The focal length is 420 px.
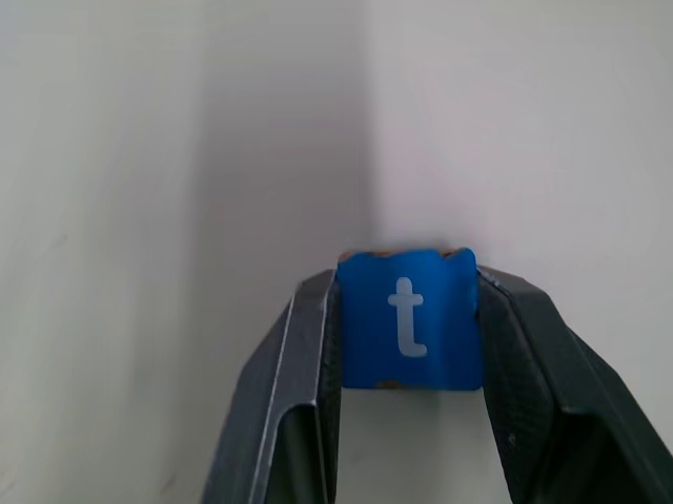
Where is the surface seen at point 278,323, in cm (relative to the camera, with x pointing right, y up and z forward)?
(-1.0, -1.3, 7.6)

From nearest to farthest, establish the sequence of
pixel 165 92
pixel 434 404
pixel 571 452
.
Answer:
pixel 571 452 < pixel 434 404 < pixel 165 92

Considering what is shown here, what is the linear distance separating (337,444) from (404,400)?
0.021 m

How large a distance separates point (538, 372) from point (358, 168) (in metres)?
0.064

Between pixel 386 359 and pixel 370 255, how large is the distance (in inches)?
0.95

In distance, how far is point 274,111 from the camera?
11.1cm

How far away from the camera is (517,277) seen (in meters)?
0.088

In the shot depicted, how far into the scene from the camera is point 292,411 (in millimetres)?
60

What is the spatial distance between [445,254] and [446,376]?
0.027 m

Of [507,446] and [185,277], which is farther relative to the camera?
[185,277]

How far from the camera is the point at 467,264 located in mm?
95

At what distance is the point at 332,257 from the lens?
0.100 m

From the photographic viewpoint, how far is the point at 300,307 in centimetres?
8.1

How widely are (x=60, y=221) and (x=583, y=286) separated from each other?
0.433 feet

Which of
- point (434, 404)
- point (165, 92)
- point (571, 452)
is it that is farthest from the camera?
point (165, 92)

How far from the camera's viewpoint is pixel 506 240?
0.096 metres

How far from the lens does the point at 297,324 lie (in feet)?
0.244

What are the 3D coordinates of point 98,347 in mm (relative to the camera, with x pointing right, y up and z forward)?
(-59, -24, 104)

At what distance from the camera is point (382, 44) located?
4.45 inches

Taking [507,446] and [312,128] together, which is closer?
[507,446]

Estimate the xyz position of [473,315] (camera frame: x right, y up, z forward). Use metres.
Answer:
(0.031, -0.014, 0.092)

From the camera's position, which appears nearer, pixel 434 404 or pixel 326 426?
pixel 326 426

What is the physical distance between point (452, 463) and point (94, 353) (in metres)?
0.089
